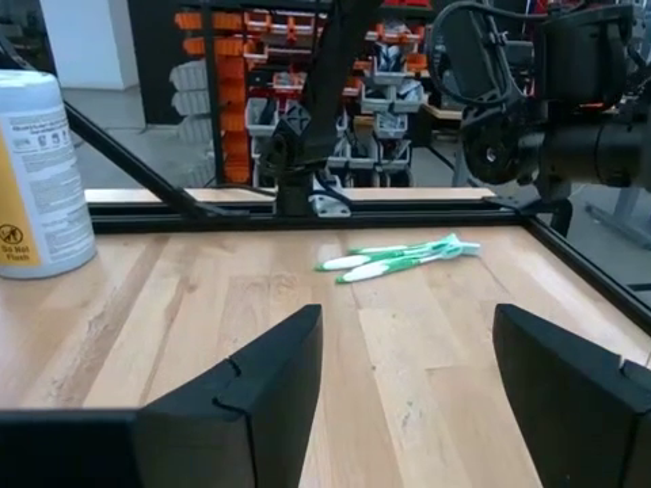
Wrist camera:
is the spot at 293,220 closer than 90 cm to the camera
Format: JSON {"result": true}
camera-to-spot at 233,330 minus camera-to-spot at 592,80? Answer in centimeters. Roughly is fine. Format: JSON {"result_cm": 15}
I want the one farther from the camera, the spot at 300,64 or the spot at 190,298. Format: JSON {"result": "spot at 300,64"}
What's the distance from my viewpoint to the spot at 499,465? Answer in centimeters. Roughly is fine. Format: JSON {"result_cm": 30}
I want to know how far the spot at 300,64 is from the spot at 499,465. Answer in centimeters. Roughly is fine. Format: JSON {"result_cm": 220}
i need the depth for the spot at 65,260
Answer in centimeters. Roughly is fine. Format: JSON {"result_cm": 53}
